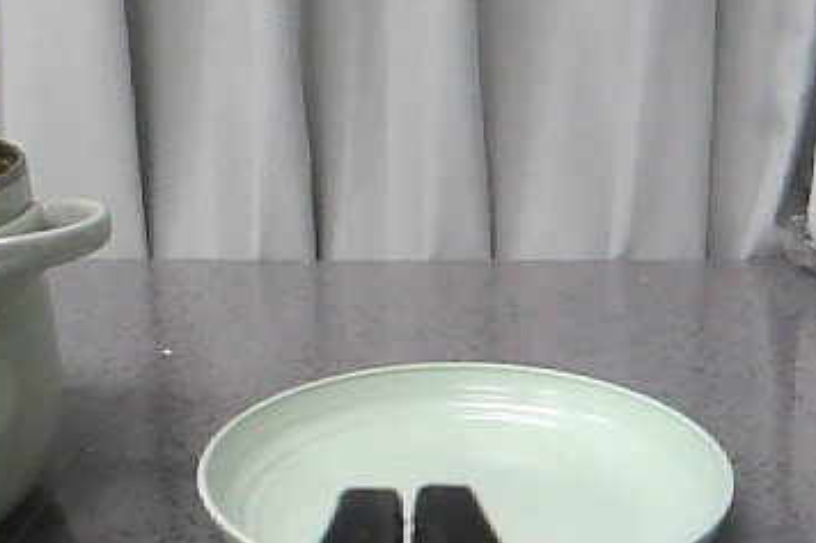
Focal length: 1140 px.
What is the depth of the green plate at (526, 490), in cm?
41.9
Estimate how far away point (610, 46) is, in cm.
78.1
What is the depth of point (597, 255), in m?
0.82
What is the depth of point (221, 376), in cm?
59.3
